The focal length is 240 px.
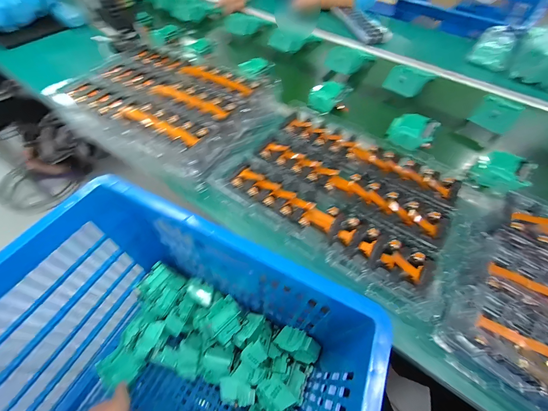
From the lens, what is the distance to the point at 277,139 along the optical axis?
0.471 m

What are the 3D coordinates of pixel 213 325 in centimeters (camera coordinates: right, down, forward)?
(-13.3, 26.5, 53.0)

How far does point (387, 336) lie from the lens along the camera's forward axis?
272 millimetres

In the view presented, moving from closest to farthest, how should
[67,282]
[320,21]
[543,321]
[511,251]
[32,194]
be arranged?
[543,321]
[511,251]
[67,282]
[320,21]
[32,194]

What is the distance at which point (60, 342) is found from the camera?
42.3 cm

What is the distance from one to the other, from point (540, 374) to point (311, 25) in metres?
1.375

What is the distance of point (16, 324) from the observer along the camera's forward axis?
13.29 inches

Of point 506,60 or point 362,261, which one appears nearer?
point 362,261

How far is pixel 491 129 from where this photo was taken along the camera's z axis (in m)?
0.572

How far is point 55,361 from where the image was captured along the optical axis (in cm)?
43.0

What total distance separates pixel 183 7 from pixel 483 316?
121.3 centimetres

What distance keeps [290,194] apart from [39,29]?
109.8cm

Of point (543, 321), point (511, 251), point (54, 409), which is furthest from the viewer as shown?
point (54, 409)

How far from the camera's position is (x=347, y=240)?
354mm

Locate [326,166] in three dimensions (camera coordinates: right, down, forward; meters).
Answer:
(0.093, -0.069, 0.425)

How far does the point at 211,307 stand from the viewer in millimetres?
551

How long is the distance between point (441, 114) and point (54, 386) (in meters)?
1.025

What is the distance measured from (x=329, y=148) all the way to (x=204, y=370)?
55.8cm

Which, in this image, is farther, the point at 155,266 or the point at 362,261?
the point at 155,266

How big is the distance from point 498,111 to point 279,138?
593 mm

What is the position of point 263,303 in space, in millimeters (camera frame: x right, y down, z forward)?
(-23, 223, 544)

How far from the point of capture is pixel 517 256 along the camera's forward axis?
0.330m

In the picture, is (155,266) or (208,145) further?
(155,266)
